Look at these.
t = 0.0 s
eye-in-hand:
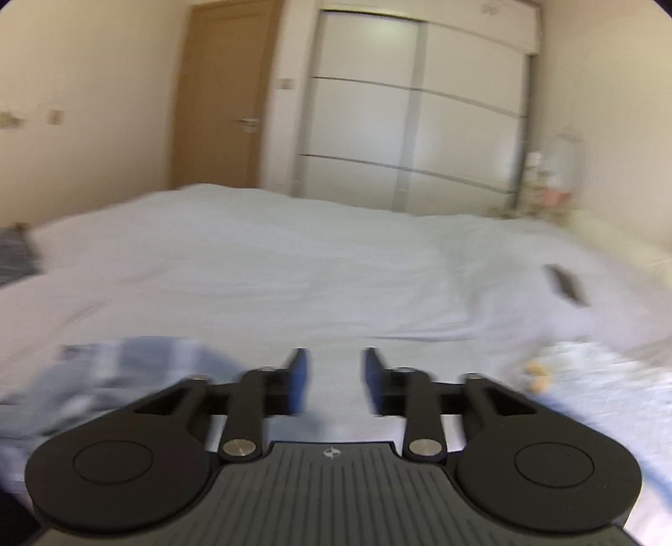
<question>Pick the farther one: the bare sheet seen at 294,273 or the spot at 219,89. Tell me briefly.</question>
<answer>the spot at 219,89</answer>
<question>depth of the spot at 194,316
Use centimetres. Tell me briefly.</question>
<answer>Close to 37 cm.</answer>
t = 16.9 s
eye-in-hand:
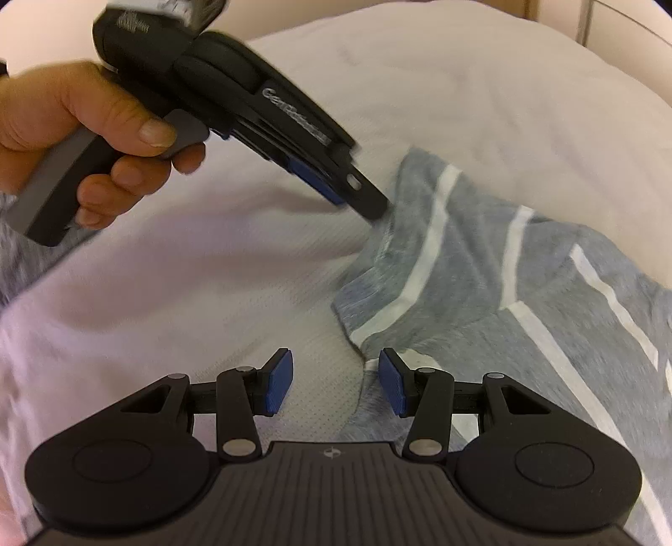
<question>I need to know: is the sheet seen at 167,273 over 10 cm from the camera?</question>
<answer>yes</answer>
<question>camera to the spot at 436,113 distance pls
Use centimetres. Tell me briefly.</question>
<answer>I'd say 25 cm.</answer>
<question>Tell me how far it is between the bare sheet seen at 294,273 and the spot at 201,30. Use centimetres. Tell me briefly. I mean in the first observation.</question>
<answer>Roughly 204 cm in a straight line.</answer>
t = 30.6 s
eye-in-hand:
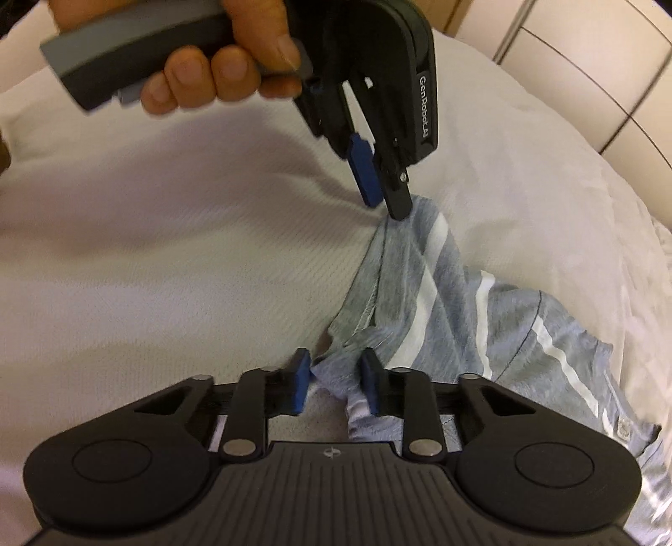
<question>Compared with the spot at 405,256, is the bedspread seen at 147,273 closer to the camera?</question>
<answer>yes</answer>
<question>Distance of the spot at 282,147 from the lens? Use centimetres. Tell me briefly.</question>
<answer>The camera is 22 cm from the spot at 282,147.</answer>
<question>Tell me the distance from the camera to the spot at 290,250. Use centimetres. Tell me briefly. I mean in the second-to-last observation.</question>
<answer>19 cm from the camera.</answer>
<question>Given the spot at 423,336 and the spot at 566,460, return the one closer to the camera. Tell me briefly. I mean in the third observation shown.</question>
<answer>The spot at 566,460.</answer>
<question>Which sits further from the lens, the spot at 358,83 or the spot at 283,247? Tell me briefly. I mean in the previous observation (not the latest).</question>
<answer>The spot at 358,83 is the farther one.</answer>
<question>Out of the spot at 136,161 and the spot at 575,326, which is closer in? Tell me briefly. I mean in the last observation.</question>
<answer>That's the spot at 136,161.</answer>
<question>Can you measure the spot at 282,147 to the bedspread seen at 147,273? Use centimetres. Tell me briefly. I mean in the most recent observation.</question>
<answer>My estimate is 13 cm.</answer>
